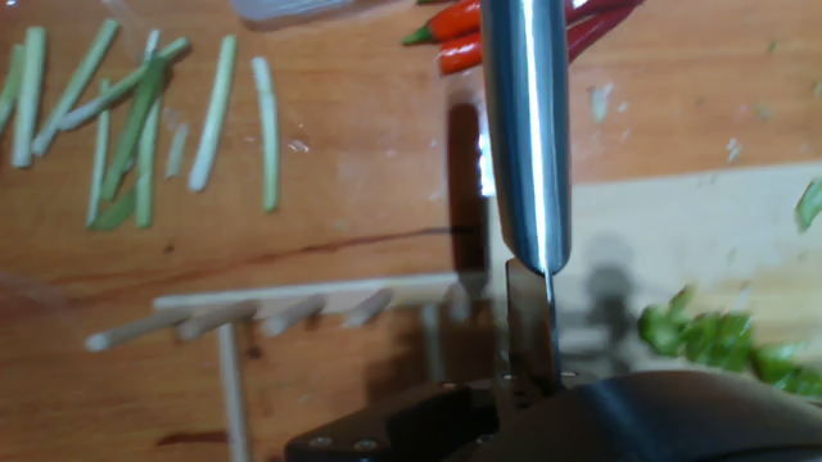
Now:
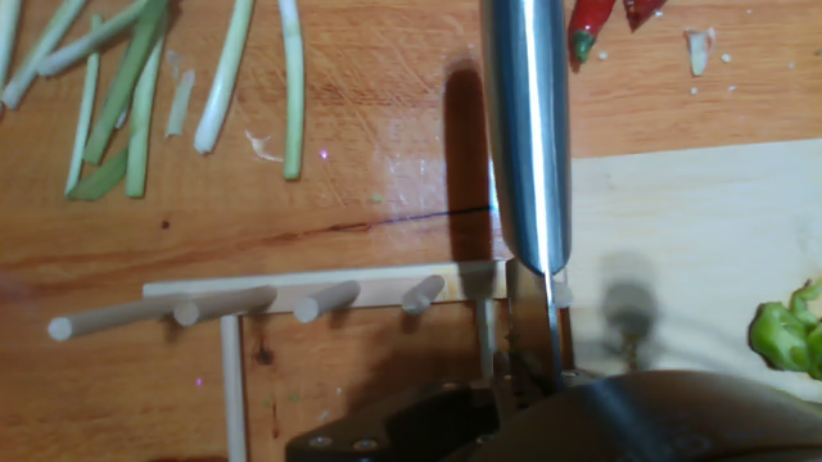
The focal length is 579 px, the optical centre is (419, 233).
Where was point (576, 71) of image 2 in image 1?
hidden
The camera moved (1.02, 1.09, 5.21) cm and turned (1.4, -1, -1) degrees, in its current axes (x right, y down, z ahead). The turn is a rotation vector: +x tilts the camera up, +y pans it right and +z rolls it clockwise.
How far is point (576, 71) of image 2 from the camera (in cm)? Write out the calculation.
Same point in image 1: hidden, so can't triangulate
Depth by eye: about 30.6 cm
